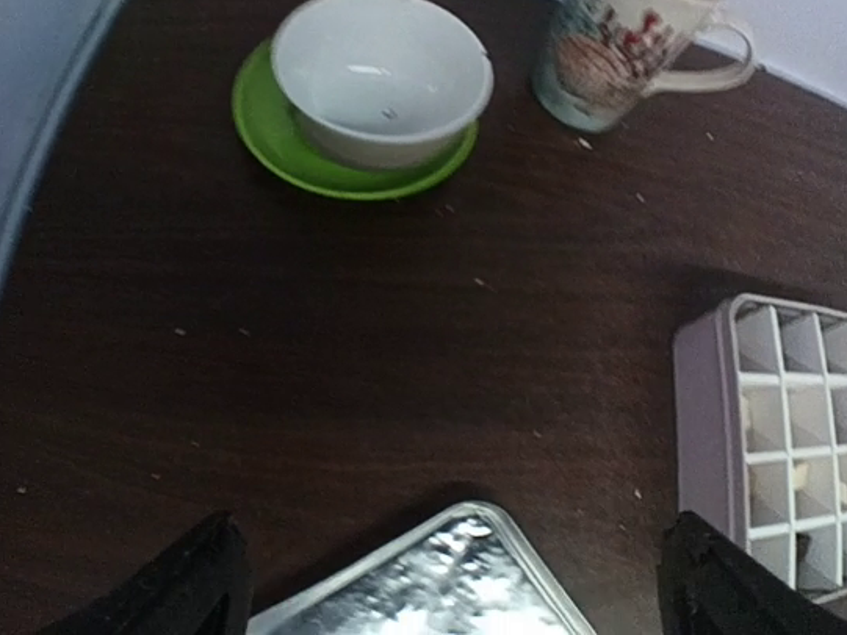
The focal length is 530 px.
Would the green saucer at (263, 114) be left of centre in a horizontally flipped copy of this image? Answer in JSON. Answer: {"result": "no"}
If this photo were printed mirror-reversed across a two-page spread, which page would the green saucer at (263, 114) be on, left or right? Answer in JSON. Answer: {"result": "right"}
